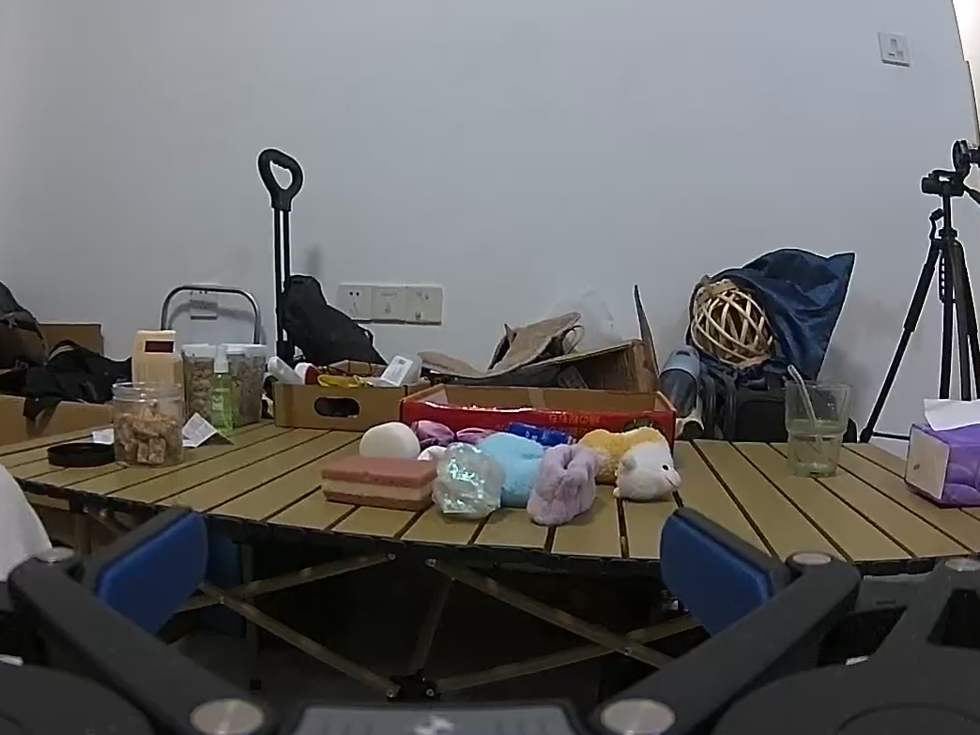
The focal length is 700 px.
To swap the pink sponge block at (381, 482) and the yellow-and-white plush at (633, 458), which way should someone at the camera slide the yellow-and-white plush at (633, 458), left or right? left
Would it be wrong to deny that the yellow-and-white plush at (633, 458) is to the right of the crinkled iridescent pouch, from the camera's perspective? yes
